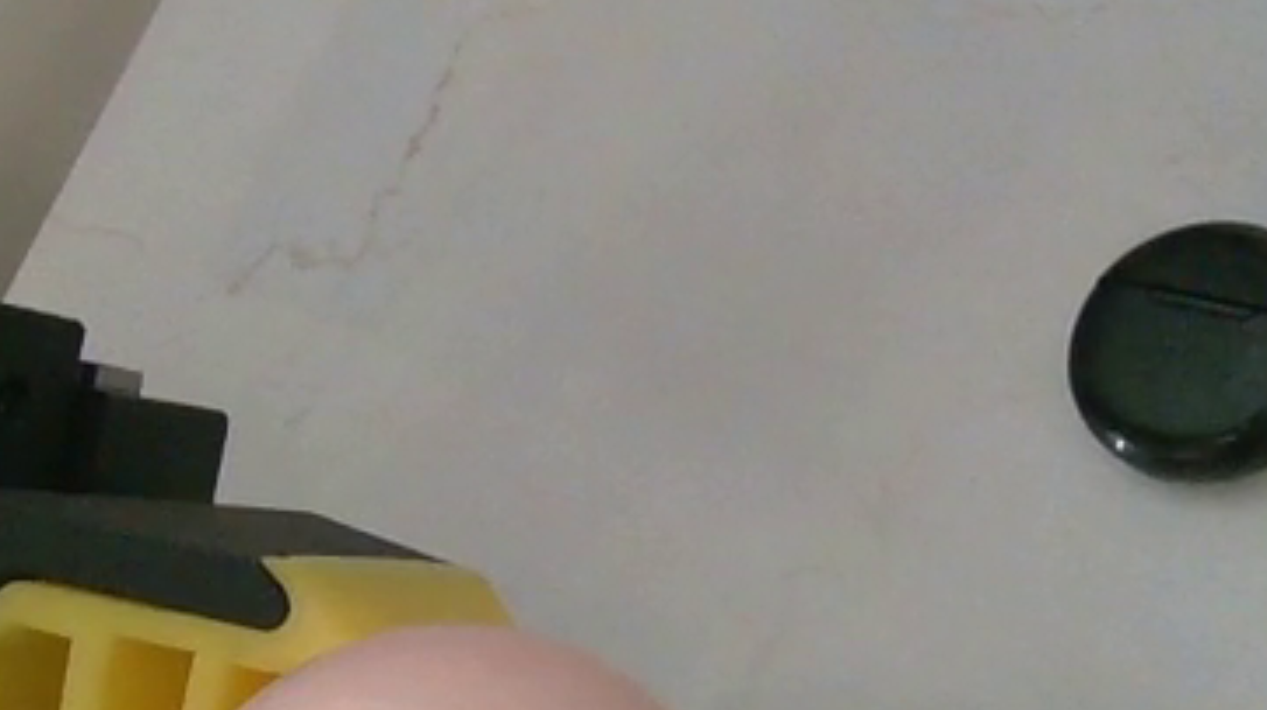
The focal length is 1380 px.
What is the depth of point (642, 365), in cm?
35.7
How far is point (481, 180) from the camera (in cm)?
41.4
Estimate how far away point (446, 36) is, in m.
0.44
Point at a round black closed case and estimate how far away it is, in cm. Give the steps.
Location: (1212, 358)
Edges: (1211, 225), (1211, 480)
Span in the image = 480 - 225 = 255 px
True span ≈ 4.8 cm
Distance = focal length · true span / span in the image = 1380 · 4.8 / 255 = 26.0 cm
